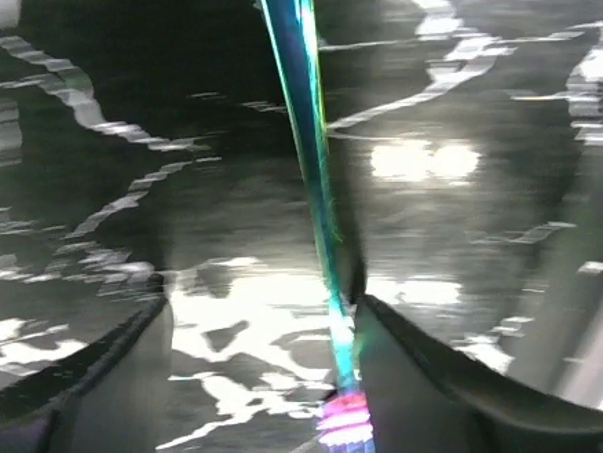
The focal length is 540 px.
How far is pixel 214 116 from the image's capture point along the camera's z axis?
4.70 inches

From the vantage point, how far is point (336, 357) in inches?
6.55

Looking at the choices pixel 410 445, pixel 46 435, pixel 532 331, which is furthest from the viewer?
pixel 532 331

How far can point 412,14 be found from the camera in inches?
4.43

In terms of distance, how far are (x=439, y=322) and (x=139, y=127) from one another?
0.102 metres

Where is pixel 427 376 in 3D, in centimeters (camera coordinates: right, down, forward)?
(2.0, 2.5, 8.9)

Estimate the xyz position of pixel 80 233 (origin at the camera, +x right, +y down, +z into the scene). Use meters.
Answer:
(-0.056, 0.002, 0.132)

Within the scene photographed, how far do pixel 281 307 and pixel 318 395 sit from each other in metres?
0.041

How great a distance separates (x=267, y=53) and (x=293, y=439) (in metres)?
0.134

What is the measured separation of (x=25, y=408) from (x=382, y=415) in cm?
7.1

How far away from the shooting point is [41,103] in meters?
0.113

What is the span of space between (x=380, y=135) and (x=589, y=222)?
0.214 feet

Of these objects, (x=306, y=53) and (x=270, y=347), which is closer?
(x=306, y=53)

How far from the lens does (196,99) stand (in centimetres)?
11.7

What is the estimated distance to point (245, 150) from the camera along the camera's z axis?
0.410 feet

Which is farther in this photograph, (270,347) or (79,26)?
(270,347)

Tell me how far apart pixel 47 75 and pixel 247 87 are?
0.042 metres

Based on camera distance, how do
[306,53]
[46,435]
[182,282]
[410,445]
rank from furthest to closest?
[182,282] → [306,53] → [410,445] → [46,435]

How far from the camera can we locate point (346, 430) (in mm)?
185

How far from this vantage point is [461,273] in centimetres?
15.3

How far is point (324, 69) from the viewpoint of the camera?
0.117 meters

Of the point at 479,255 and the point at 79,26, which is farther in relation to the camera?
the point at 479,255

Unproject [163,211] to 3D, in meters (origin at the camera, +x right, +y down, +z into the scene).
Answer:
(-0.034, -0.004, 0.131)
